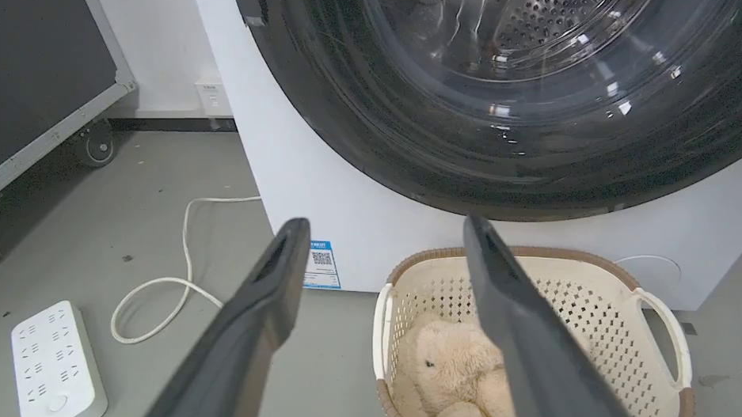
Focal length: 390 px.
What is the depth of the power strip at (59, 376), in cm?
51.4
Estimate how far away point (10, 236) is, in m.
0.815
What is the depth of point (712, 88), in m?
0.312
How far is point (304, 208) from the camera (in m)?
0.499
